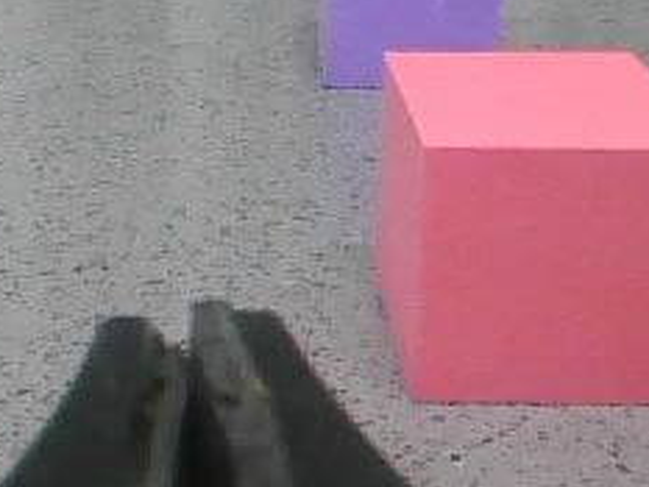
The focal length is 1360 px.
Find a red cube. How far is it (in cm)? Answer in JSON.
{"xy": [550, 182], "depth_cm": 27.8}
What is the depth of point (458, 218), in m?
0.282
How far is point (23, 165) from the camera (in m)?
0.421
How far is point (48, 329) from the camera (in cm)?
32.7
